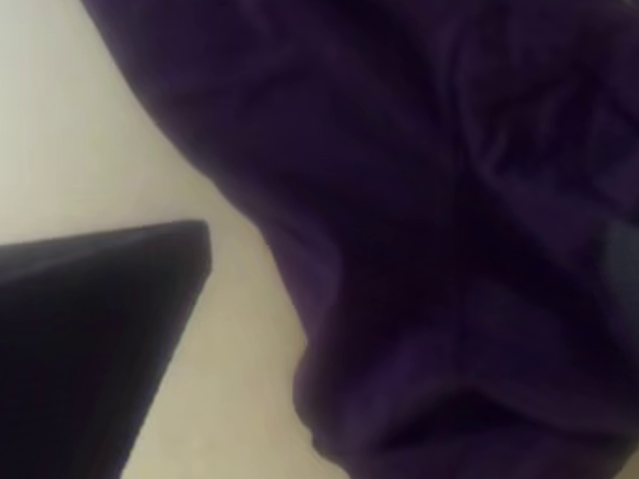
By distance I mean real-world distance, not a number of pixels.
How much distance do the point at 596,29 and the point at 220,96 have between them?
0.125m

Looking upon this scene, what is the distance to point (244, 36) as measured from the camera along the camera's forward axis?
20.1 cm

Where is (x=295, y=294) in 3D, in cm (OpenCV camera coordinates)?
(-0.9, 2.0, 22.6)

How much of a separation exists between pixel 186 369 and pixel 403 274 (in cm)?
10.6

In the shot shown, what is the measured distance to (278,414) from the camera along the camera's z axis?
0.839 feet

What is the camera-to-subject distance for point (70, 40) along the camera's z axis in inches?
9.68

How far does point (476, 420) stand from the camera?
201 mm

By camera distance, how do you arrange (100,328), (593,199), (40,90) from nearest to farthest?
1. (100,328)
2. (593,199)
3. (40,90)

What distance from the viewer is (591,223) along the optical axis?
0.623 feet

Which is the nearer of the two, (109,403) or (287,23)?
(109,403)

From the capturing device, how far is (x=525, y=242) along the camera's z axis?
0.199 metres

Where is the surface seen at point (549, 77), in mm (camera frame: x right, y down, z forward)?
(73, -50, 189)

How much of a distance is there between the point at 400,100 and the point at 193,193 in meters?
0.093

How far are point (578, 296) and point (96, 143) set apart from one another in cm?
19.0

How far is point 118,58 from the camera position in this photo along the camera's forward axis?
0.214 m

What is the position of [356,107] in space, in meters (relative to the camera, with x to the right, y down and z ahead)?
(0.012, -0.042, 0.201)

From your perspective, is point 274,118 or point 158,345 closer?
point 158,345

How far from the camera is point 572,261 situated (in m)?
0.196

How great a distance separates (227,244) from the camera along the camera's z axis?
9.81 inches

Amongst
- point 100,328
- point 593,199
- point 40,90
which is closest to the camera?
point 100,328

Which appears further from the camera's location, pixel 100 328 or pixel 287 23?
pixel 287 23

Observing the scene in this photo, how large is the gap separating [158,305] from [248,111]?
0.405 feet

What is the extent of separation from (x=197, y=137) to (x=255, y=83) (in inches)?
1.07
